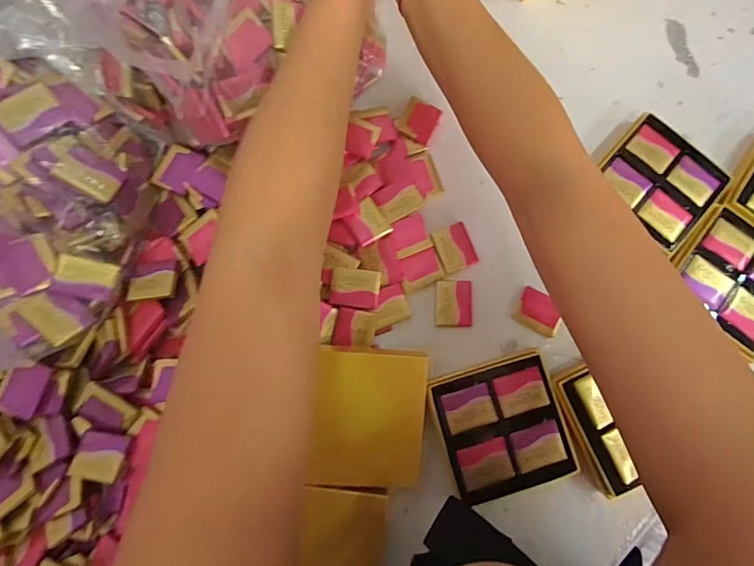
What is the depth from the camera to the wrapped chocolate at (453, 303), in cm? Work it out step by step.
Opposite edges: (453, 279), (453, 327)
Real size across the line of sight ~ 4.2 cm
Size in pixels = 327 - 279 = 48 px
Focal length ~ 430 px
Distance from the camera = focal length * real size / size in pixels = 430 * 4.2 / 48 = 37.6 cm
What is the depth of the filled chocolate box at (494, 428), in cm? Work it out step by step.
Opposite edges: (482, 366), (522, 490)
Real size across the line of sight ~ 10.6 cm
Size in pixels = sqrt((522 - 482)**2 + (490 - 366)**2) = 130 px
Distance from the camera = focal length * real size / size in pixels = 430 * 10.6 / 130 = 35.1 cm
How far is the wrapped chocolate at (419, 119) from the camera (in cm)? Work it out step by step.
Opposite edges: (431, 104), (411, 141)
Real size across the line of sight ~ 3.8 cm
Size in pixels = sqrt((431 - 411)**2 + (141 - 104)**2) = 42 px
Distance from the camera = focal length * real size / size in pixels = 430 * 3.8 / 42 = 38.9 cm
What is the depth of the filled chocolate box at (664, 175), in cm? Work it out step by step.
Opposite edges: (617, 142), (704, 215)
Real size across the line of sight ~ 10.2 cm
Size in pixels = sqrt((704 - 617)**2 + (215 - 142)**2) = 114 px
Distance from the camera = focal length * real size / size in pixels = 430 * 10.2 / 114 = 38.5 cm
